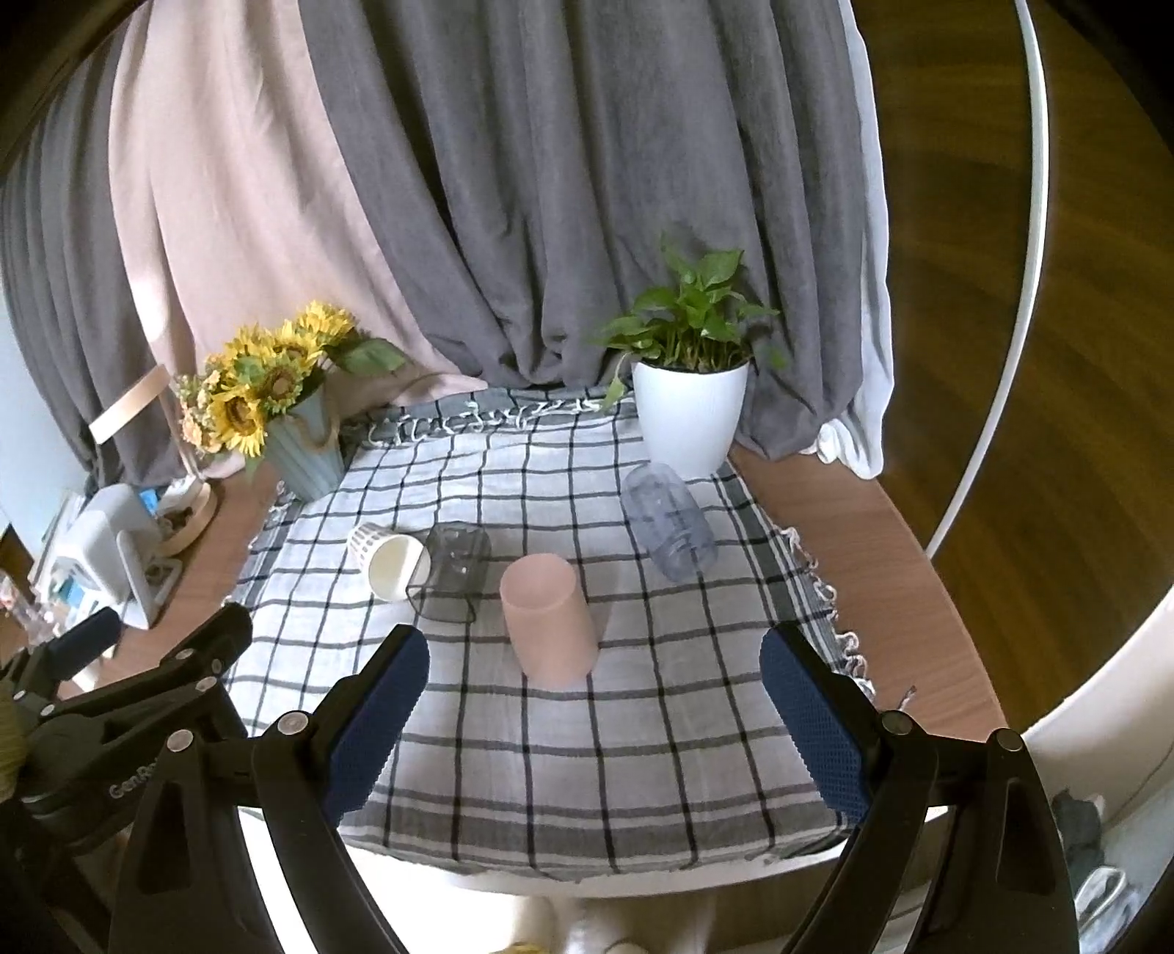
3D distance between the white plant pot @ (690, 412) and the pink cup @ (548, 621) (centimeters)	29
the white plant pot width across (centimeters)	12
foreground pick, the checked cloth vs the white plant pot	checked cloth
the white potted plant @ (687, 343) depth (centimeters)	50
distance from the white checked paper cup @ (389, 558) to the checked cloth @ (666, 763) (centimeters)	32
